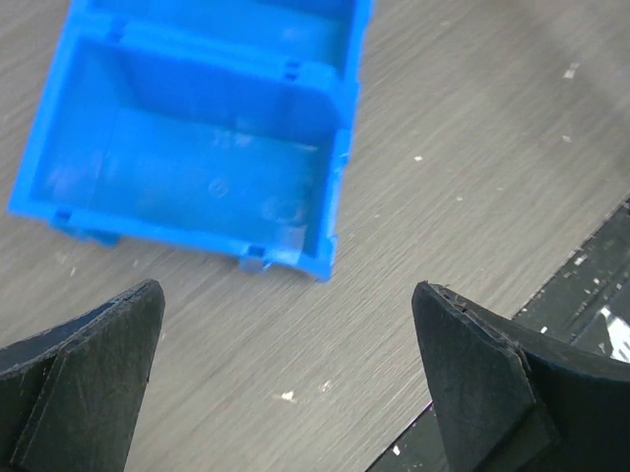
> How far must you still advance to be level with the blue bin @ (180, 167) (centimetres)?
Still 24.0 cm.
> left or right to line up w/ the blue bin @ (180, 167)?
From what I can see, left.
